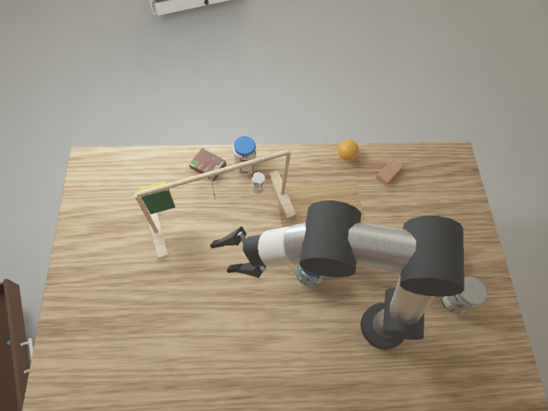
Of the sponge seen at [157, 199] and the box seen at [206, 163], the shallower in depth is the sponge.
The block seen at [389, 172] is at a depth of 131.4 cm.
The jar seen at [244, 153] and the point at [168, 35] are 157.1 cm apart.
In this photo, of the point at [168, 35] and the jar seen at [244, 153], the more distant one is the point at [168, 35].
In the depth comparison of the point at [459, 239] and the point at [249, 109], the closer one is the point at [459, 239].
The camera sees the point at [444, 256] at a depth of 59.9 cm.
